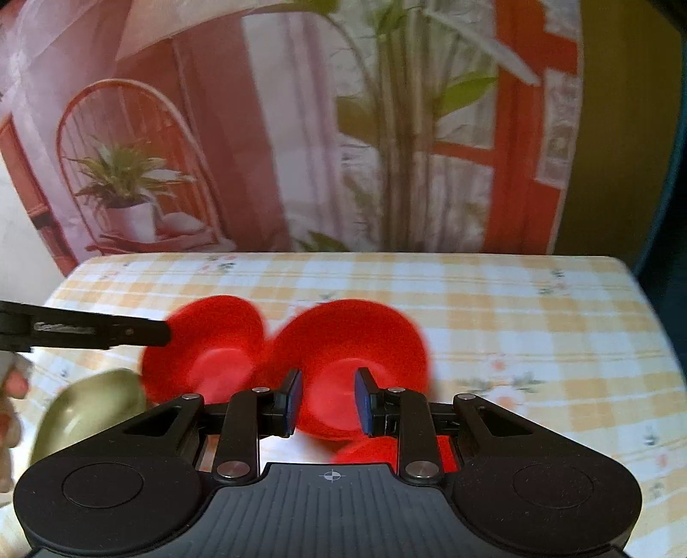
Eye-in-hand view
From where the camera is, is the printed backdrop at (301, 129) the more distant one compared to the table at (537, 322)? Yep.
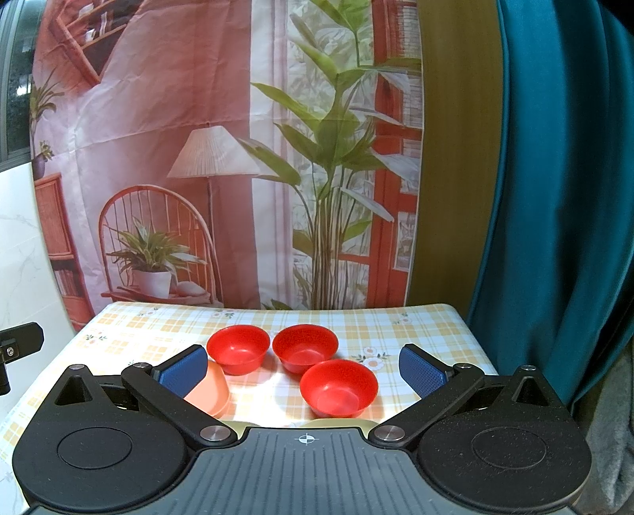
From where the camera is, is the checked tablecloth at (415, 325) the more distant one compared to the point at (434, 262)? Nope.
